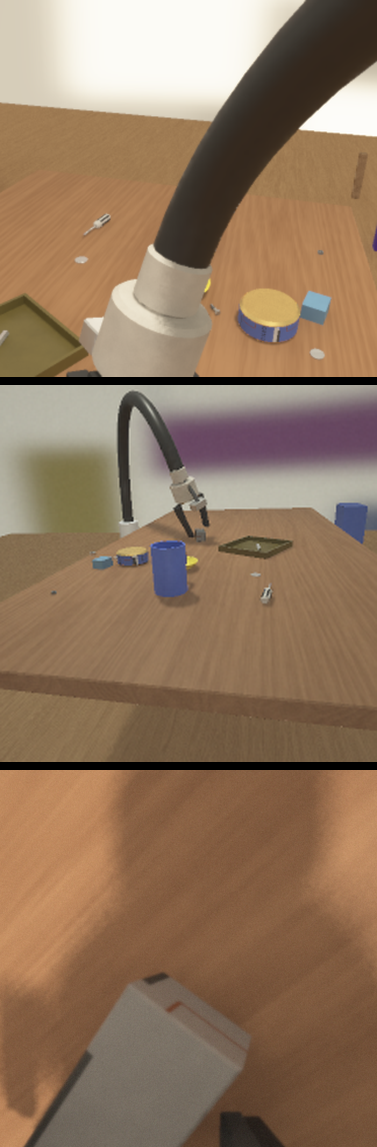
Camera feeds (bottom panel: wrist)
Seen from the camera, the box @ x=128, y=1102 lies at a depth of 3.6 in.
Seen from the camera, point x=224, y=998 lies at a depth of 4.6 in.
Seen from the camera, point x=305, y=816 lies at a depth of 4.3 in.
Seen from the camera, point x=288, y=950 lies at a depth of 4.4 in.
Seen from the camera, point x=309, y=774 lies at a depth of 4.3 in.
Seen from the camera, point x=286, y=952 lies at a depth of 4.4 in.
